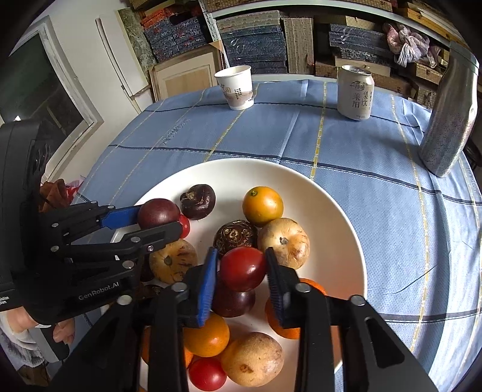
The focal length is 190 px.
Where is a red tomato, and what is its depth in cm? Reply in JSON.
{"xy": [243, 266], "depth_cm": 10.3}
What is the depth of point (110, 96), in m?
0.910
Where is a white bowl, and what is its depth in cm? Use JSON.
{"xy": [335, 264], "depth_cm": 13.4}
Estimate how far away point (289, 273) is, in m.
0.089
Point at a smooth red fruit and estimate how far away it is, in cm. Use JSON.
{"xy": [154, 213], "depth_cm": 14.5}
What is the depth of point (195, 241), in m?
0.190
